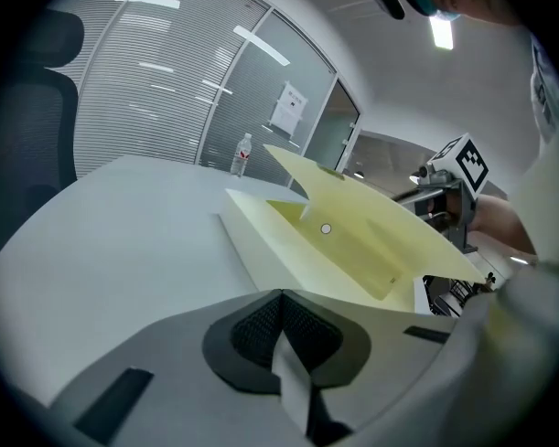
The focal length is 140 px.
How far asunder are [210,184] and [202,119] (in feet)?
2.617

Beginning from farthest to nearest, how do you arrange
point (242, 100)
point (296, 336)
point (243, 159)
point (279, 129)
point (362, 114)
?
point (362, 114) → point (279, 129) → point (242, 100) → point (243, 159) → point (296, 336)

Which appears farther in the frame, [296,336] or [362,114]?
[362,114]

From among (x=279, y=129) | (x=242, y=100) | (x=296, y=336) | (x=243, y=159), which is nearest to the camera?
(x=296, y=336)

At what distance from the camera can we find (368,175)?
13.497ft

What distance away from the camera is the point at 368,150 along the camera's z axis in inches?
125.15

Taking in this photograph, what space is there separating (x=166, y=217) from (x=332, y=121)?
82.82 inches

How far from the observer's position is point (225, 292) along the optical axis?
0.402 feet

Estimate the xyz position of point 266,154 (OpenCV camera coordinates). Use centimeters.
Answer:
(-12.4, -65.4, 123.4)

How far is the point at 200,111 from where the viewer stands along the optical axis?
2.425ft

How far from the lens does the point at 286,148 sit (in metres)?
1.305

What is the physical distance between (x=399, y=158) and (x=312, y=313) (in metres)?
4.456

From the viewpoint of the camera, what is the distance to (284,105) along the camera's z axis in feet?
3.397

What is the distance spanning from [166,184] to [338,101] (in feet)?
7.059

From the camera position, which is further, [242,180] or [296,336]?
[242,180]

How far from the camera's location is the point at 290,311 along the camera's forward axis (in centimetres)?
8.7

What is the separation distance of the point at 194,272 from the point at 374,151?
14.593ft

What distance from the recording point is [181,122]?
706 millimetres

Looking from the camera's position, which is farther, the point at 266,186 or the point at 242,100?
the point at 242,100

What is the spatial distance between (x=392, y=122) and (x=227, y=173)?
92.12 inches

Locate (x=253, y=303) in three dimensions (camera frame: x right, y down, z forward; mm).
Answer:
(-17, 51, 81)

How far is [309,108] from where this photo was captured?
1.160 metres

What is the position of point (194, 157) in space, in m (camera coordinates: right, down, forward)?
(-0.639, -0.494, 0.891)
